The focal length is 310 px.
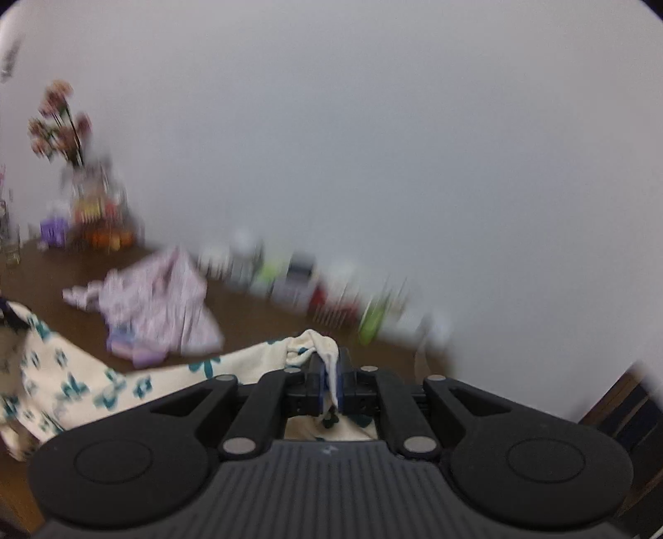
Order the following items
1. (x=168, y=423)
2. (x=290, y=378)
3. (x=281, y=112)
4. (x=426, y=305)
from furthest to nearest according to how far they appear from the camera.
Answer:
(x=426, y=305)
(x=281, y=112)
(x=290, y=378)
(x=168, y=423)

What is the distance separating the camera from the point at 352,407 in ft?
0.304

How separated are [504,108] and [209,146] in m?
0.733

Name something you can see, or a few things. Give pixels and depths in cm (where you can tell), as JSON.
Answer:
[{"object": "table", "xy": [257, 319], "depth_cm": 67.1}, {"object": "cloth", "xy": [75, 385]}]

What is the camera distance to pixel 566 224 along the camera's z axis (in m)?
0.580

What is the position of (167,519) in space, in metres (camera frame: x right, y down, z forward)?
(-0.026, 0.037, 0.032)

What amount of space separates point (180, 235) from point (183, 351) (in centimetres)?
46.8

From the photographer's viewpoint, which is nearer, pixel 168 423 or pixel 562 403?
pixel 168 423

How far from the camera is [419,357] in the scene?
0.674m

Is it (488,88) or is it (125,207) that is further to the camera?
(125,207)

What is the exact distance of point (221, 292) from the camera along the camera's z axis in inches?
28.92

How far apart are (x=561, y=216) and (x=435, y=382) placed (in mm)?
731

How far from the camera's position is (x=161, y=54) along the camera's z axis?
0.628m

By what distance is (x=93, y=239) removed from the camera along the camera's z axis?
2.452ft

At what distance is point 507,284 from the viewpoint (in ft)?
2.214

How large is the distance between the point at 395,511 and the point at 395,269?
2.333 feet

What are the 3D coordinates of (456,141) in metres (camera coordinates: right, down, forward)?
(0.268, -0.304, 0.588)

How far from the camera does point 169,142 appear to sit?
0.740 metres
